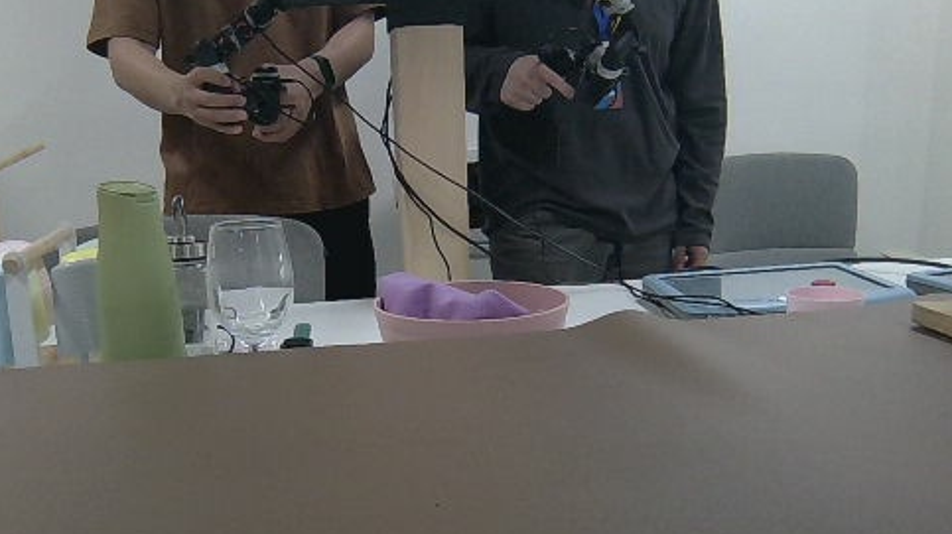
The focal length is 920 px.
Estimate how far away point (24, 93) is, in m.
2.400
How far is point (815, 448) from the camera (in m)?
0.485
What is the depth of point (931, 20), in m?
2.748
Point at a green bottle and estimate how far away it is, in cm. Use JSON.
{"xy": [138, 310], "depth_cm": 75.7}
